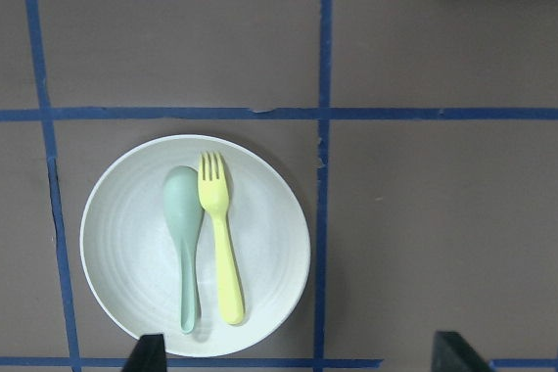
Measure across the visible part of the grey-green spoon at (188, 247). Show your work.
True size ≈ 13.7 cm
Opposite edges: (177, 166), (198, 314)
Apparent size = √((198 − 177)² + (314 − 166)²) = 149 px
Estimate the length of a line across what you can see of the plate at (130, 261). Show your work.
True size ≈ 19.7 cm
Opposite edges: (88, 199), (302, 291)
Apparent size = √((302 − 88)² + (291 − 199)²) = 233 px
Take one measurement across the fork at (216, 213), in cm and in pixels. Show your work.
True size ≈ 15.5 cm
Opposite edges: (207, 151), (232, 324)
Apparent size = √((232 − 207)² + (324 − 151)²) = 175 px
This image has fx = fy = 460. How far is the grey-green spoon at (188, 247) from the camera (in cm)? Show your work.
Depth = focal length × true size ÷ apparent size = 460 × 13.7 ÷ 149 = 42.3 cm
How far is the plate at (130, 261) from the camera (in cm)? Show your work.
Depth = focal length × true size ÷ apparent size = 460 × 19.7 ÷ 233 = 38.9 cm
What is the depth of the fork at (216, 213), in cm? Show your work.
Depth = focal length × true size ÷ apparent size = 460 × 15.5 ÷ 175 = 40.7 cm
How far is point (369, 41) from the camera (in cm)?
37.1
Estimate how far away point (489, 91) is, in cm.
38.1
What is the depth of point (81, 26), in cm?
36.8
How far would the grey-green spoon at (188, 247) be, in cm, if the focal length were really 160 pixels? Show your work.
Depth = focal length × true size ÷ apparent size = 160 × 13.7 ÷ 149 = 14.7 cm
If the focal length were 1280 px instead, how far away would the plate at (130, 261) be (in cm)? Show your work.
Depth = focal length × true size ÷ apparent size = 1280 × 19.7 ÷ 233 = 108.2 cm
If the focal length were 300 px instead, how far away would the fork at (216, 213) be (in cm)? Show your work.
Depth = focal length × true size ÷ apparent size = 300 × 15.5 ÷ 175 = 26.6 cm
